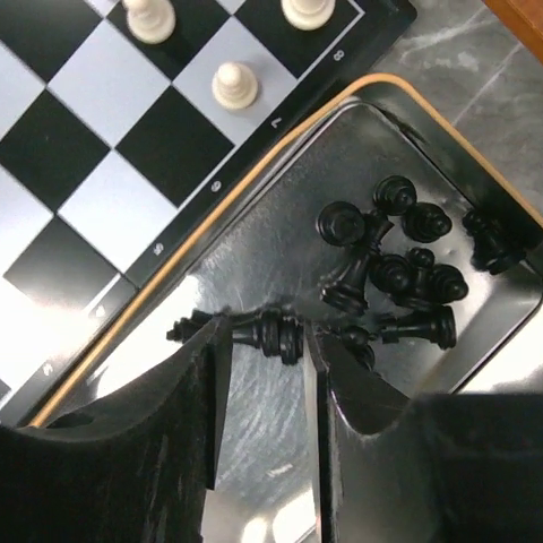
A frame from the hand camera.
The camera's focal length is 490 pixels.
Should you shift left or right to be lined up with the tray @ [539, 316]?
1. right 2. left
1
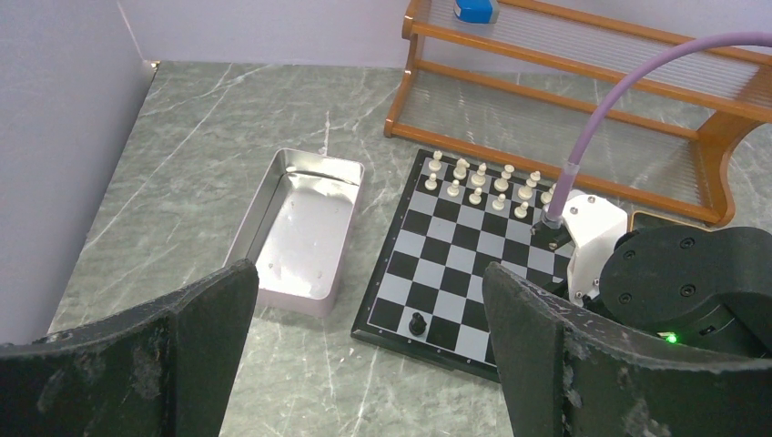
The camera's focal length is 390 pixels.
Should you shift left or right to be lined up with the shiny metal tray @ [290, 238]?
1. right 2. left
2
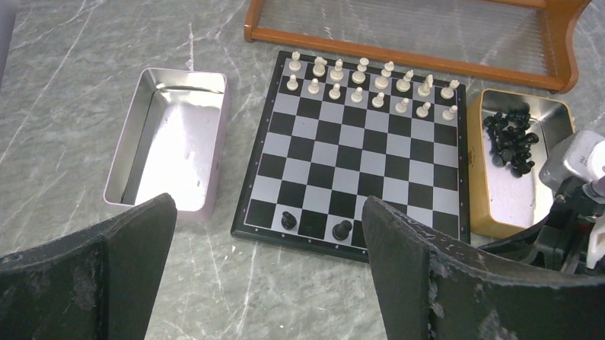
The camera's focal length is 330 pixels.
Should you shift left or right to be lined up with the board @ [343, 151]?
1. left 2. right
2
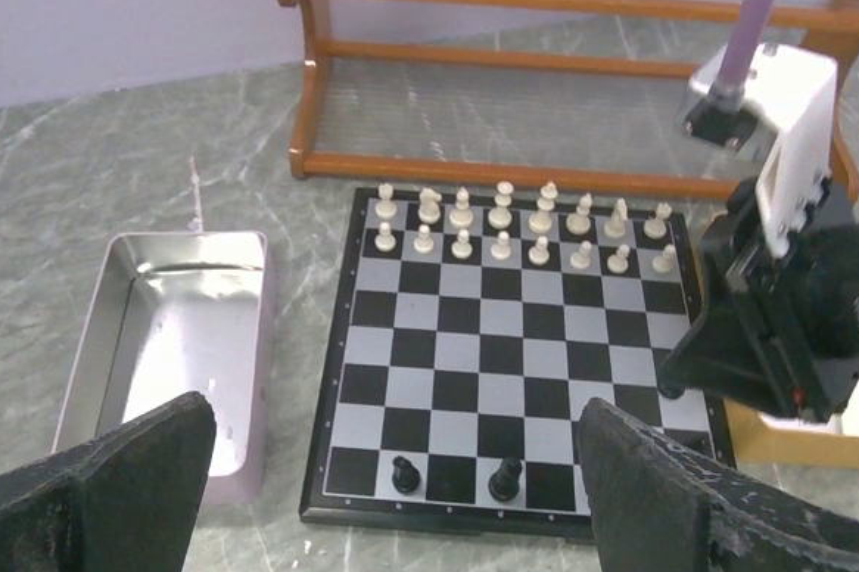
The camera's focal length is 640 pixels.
Should you shift left or right to be lined up with the black pawn @ [506, 481]?
1. left 2. right
2
